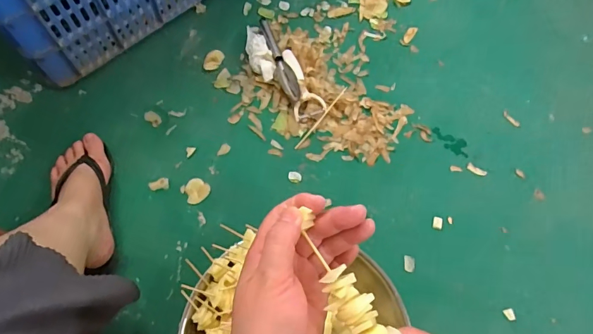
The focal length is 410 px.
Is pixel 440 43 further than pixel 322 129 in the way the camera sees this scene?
Yes

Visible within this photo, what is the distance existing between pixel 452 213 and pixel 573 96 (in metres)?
0.360

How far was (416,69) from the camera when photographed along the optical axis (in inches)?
31.68

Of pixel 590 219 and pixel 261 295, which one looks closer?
pixel 261 295

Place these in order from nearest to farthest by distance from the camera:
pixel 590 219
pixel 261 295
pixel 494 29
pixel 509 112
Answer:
pixel 261 295, pixel 590 219, pixel 509 112, pixel 494 29

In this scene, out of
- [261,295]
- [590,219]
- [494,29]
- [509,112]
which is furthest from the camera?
[494,29]

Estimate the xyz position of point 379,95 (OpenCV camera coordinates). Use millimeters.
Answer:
(158, -137, 775)

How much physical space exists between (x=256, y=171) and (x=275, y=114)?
0.119 meters

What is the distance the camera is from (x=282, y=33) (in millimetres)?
827

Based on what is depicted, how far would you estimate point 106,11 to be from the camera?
0.724m

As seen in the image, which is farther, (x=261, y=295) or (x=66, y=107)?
(x=66, y=107)

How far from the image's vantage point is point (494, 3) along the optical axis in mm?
897

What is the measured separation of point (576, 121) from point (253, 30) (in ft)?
2.110

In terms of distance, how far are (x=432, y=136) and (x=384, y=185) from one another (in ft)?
0.436

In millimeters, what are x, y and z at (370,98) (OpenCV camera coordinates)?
(141, -131, 771)

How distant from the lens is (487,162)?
72.5 cm

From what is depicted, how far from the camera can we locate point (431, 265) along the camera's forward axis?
2.139 ft

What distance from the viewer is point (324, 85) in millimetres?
782

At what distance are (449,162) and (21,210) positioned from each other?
0.727 metres

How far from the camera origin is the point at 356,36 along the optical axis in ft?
2.741

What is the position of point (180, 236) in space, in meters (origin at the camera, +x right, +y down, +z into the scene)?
(-0.187, 0.112, 0.654)

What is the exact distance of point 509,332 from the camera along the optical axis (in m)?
0.610

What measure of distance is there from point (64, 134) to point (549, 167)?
86.8 cm
